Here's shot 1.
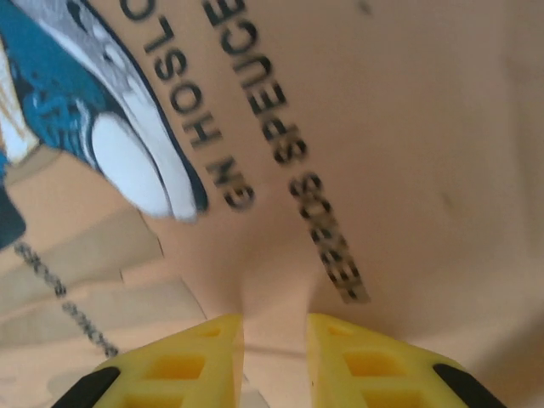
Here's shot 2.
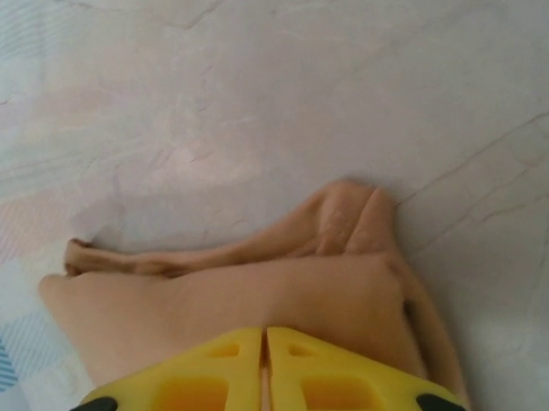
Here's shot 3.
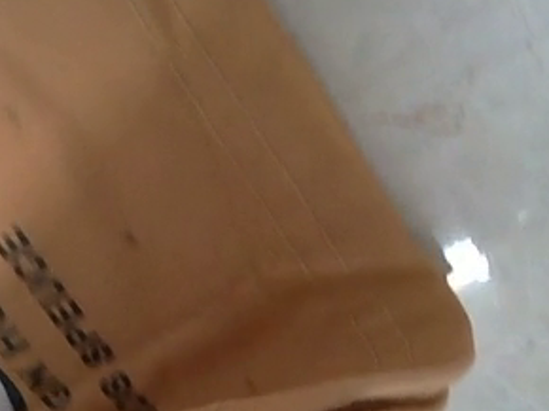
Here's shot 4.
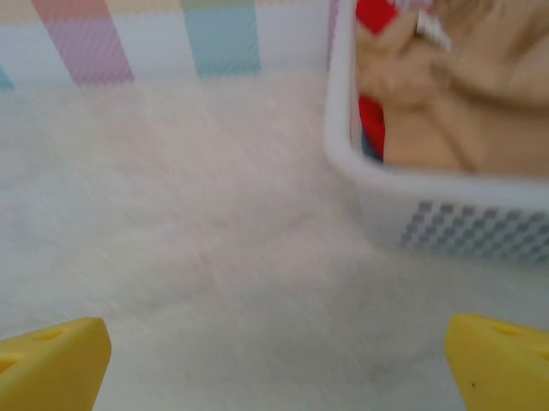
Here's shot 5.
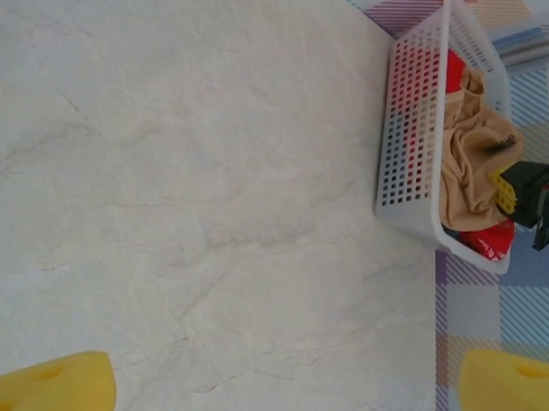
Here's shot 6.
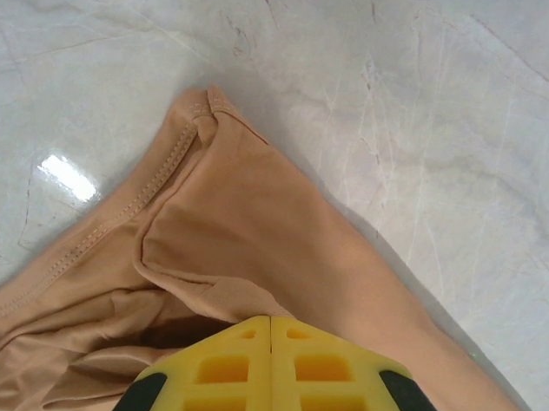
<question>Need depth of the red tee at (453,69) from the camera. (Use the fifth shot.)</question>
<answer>592 mm</answer>
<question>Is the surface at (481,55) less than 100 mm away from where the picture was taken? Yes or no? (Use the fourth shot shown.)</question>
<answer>no</answer>
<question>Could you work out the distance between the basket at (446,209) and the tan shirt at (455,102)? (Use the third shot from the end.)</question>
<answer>68 mm</answer>
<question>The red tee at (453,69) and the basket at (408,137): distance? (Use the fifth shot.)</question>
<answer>123 mm</answer>
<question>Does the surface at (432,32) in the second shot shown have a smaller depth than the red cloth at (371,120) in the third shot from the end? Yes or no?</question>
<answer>yes</answer>
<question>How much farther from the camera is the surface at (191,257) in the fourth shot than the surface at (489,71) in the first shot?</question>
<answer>195 mm</answer>
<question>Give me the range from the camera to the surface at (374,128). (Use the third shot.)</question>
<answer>137 mm</answer>
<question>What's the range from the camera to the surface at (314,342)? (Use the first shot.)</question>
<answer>76 mm</answer>
